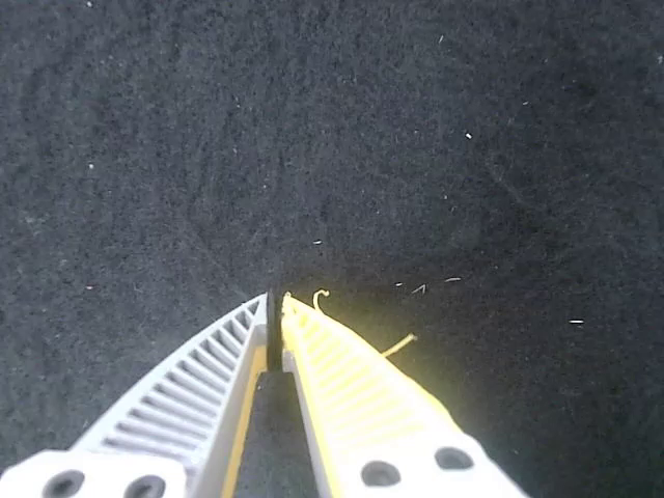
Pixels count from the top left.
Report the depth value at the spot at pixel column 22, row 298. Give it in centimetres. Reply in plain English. Seen from the camera, the spot at pixel column 22, row 298 lies at a depth of 13.2 cm.
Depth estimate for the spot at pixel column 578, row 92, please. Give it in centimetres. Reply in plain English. Relative to the camera, the spot at pixel column 578, row 92 sits at a depth of 13.3 cm.
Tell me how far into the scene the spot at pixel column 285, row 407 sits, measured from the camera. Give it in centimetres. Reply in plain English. From where the picture was taken, the spot at pixel column 285, row 407 is about 12.6 cm away.
